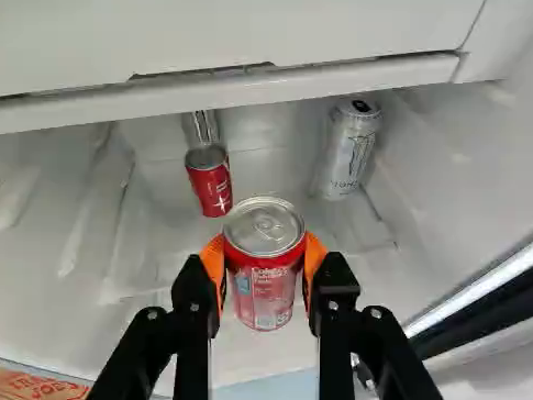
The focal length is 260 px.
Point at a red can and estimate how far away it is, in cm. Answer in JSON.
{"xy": [264, 275], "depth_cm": 17.3}
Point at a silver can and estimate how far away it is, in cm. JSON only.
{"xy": [200, 126], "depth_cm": 37.9}
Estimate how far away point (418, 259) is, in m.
0.32
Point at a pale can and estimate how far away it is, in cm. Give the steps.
Location: (348, 150)
Opposite edges: (325, 143), (371, 155)
Apparent span = √((371 - 325)² + (155 - 143)²) = 48 px
Real span ≈ 6.1 cm
Depth = focal length · real span / apparent span = 260 · 6.1 / 48 = 33.0 cm
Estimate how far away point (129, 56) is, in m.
0.13
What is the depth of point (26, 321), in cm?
21.0
